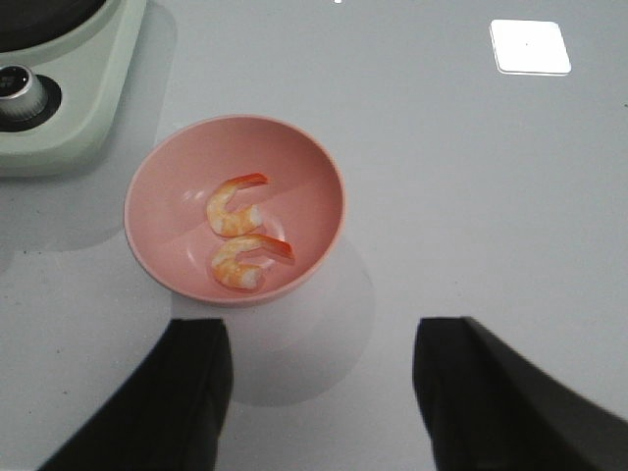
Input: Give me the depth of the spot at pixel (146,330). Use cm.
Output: The distance from the camera to the spot at pixel (146,330) is 31.7 centimeters.
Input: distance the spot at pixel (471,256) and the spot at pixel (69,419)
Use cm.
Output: The segment joining the spot at pixel (471,256) and the spot at pixel (69,419) has a length of 28.1 centimeters.
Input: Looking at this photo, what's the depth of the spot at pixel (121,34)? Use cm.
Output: From the lens, the spot at pixel (121,34) is about 36.7 centimeters away.
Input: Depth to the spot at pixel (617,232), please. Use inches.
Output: The spot at pixel (617,232) is at a depth of 14.1 inches.
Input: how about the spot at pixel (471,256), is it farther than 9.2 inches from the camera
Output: yes
